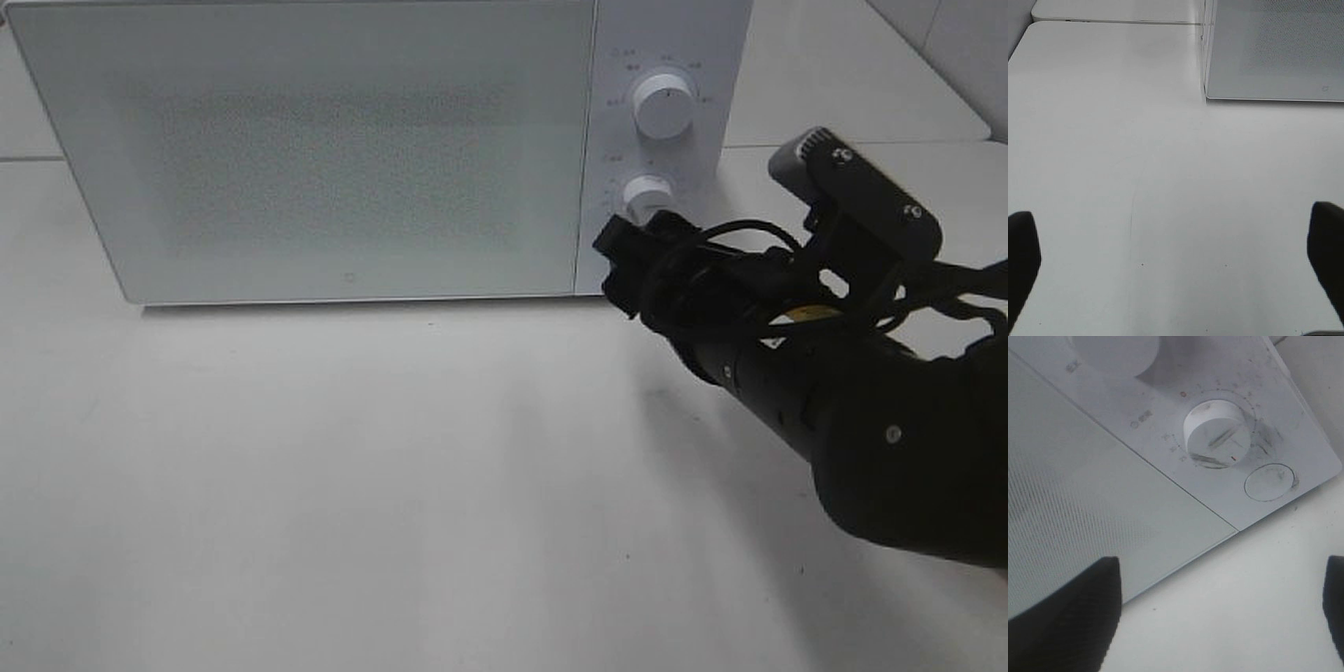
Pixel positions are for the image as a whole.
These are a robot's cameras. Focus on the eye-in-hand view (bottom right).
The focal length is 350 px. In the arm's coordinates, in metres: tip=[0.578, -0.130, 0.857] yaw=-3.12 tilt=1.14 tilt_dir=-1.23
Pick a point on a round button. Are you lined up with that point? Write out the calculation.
Round button: at (1270, 482)
Going straight down, the gripper lands at: (1340, 656)
Gap right in the picture ~ -0.011 m
Gap up in the picture ~ 0.104 m
Picture right, in the arm's axes = (cos(yaw), sin(yaw)) = (cos(-3.12), sin(-3.12)) = (-1.000, -0.022)
Picture up, in the arm's axes = (-sin(yaw), cos(yaw)) = (0.022, -1.000)
Move = gap right * picture right + gap up * picture up = -0.011 * (-1.000, -0.022) + 0.104 * (0.022, -1.000) = (0.013, -0.104) m
New position = tip + move = (0.578, -0.130) + (0.013, -0.104) = (0.591, -0.234) m
Distance to move = sqrt(0.013**2 + (-0.104)**2) = 0.105 m
Lined up (within 0.02 m)? 0.105 >= 0.02, so no
